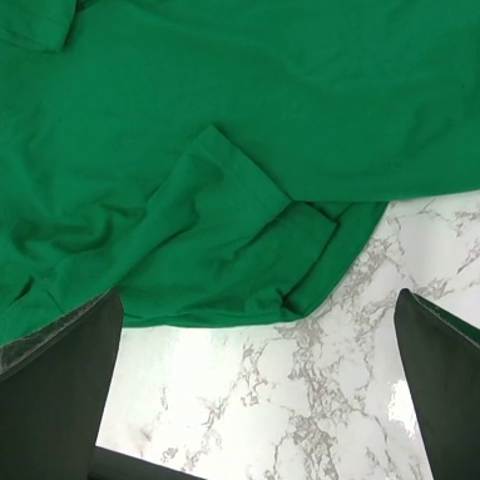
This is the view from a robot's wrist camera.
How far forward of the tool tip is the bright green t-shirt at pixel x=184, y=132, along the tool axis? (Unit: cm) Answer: Roughly 22.5 cm.
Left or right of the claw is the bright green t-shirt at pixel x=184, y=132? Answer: Left, no doubt.
